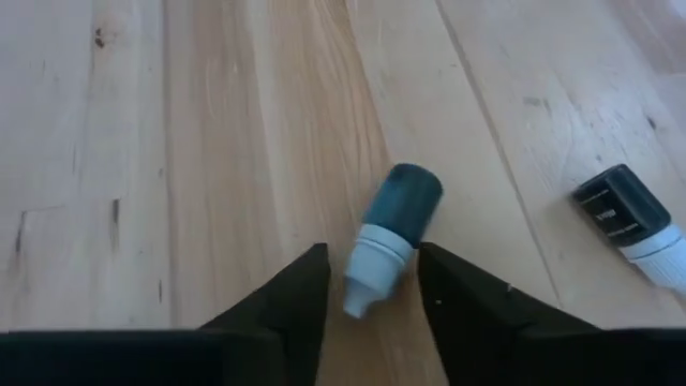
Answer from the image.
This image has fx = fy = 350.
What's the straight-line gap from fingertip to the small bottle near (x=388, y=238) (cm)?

1.6

